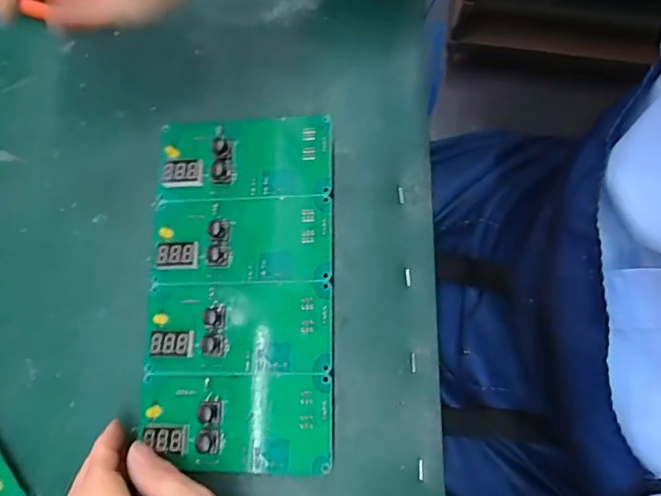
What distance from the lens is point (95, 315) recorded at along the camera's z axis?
0.298 m

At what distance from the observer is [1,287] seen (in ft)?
0.980

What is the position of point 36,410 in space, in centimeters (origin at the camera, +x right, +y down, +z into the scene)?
(-16.5, 9.1, 28.3)

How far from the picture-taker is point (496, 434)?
41.3cm

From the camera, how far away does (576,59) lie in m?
1.054

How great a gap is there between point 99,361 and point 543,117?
3.211 feet

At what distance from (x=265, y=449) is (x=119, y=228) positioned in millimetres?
158

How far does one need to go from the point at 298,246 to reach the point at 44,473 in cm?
18.5

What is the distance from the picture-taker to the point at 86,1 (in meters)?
0.246

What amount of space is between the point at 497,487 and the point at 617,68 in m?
0.977

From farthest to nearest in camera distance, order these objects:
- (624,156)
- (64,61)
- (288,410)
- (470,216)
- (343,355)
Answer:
1. (470,216)
2. (64,61)
3. (343,355)
4. (288,410)
5. (624,156)

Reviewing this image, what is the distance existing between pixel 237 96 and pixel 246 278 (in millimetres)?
123

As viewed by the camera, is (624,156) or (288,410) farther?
(288,410)

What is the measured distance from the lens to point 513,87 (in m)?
1.079

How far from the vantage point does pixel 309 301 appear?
0.919ft

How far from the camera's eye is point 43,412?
0.929 ft

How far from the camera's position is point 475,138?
0.507 metres

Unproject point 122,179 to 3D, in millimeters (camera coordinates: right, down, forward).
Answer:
(-130, -43, 316)

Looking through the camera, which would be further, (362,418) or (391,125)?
(391,125)

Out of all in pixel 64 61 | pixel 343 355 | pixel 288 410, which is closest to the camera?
pixel 288 410

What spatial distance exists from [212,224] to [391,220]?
0.107 m

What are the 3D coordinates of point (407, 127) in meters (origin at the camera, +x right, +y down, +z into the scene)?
(0.049, -0.076, 0.322)

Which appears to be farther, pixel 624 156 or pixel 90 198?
pixel 90 198
